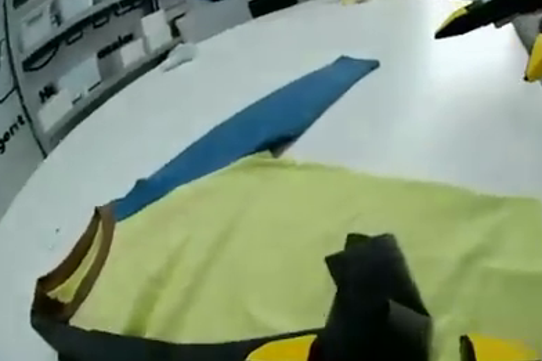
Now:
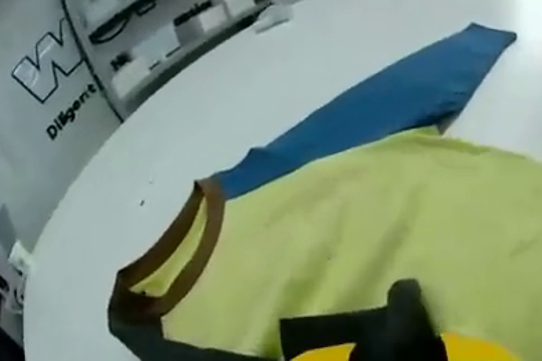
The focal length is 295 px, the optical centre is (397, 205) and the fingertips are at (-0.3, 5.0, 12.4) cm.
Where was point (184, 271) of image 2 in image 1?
[84, 279]
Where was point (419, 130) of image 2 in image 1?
[256, 155]
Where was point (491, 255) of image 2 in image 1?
[292, 251]
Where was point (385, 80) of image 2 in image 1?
[248, 115]
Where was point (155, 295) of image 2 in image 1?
[65, 301]
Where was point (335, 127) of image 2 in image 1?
[199, 158]
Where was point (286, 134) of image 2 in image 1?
[165, 166]
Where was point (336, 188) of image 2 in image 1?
[189, 208]
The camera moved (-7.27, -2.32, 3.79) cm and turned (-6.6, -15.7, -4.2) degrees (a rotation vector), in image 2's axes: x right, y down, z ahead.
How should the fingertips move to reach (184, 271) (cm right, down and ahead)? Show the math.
In image 1: (84, 279)
Lens distortion: too large to triangulate
Depth ≈ 17.9 cm
Right of the camera ≈ -16.4 cm
Down from the camera ≈ 5.1 cm
Offset = (right, down, depth) - fingertips = (-16.4, 5.1, 17.9) - (-0.3, 5.0, 12.4) = (-16.1, 0.1, 5.5) cm
Between the fingers? no
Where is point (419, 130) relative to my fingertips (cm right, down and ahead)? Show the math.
In image 1: (256, 155)
Lens distortion: too large to triangulate
Depth ≈ 23.0 cm
Right of the camera = (x - centre x) * depth / focal length = (419 - 397) * 23.0 / 295 = 1.7 cm
Down from the camera = (y - centre y) * depth / focal length = (130 - 205) * 23.0 / 295 = -5.8 cm
Offset = (right, down, depth) - fingertips = (1.7, -5.8, 23.0) - (-0.3, 5.0, 12.4) = (2.0, -10.8, 10.6) cm
Between the fingers? no
